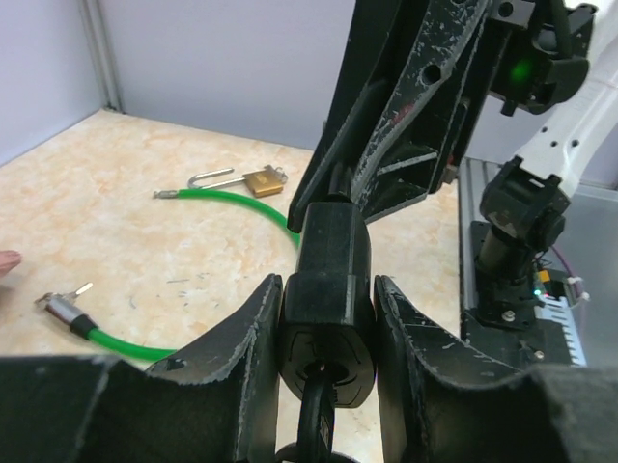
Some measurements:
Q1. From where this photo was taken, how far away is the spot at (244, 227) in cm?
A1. about 58.4 cm

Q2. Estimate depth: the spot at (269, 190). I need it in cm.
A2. about 64.3 cm

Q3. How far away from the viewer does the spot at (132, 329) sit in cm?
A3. about 44.4 cm

